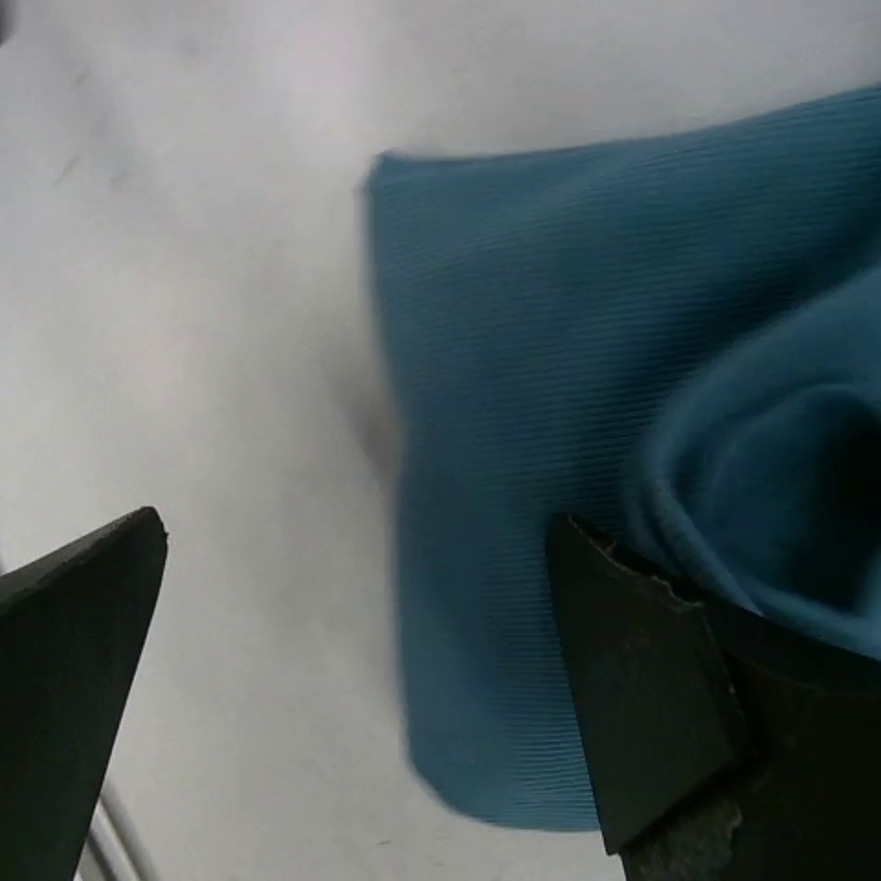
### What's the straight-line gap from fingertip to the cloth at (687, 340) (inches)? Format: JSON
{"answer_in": 3.0}

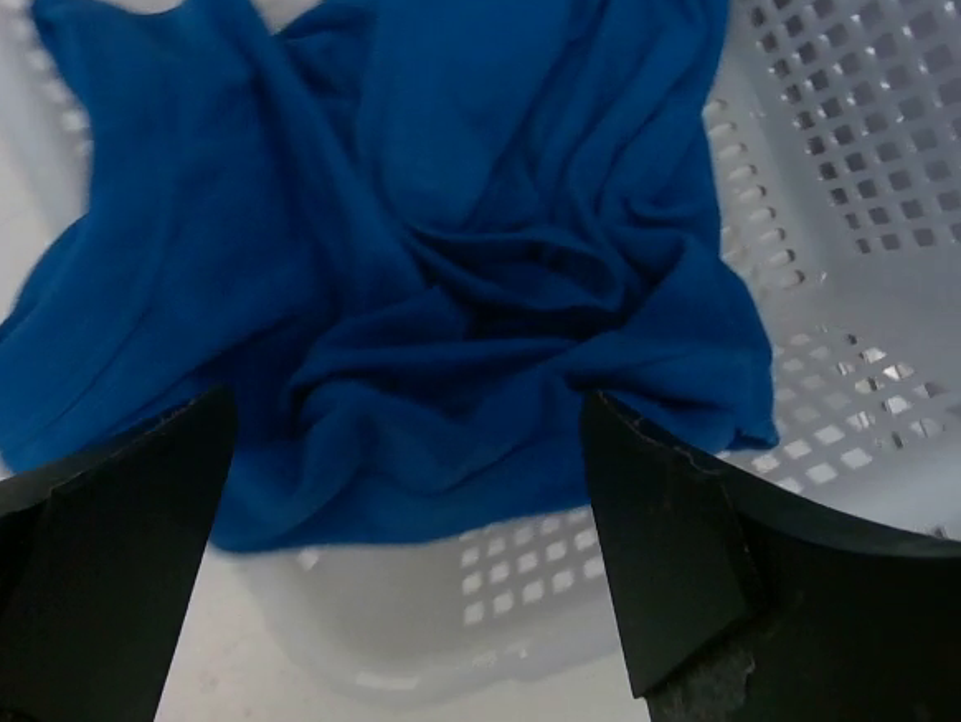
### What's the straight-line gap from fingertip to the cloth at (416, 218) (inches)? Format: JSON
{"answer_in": 4.0}

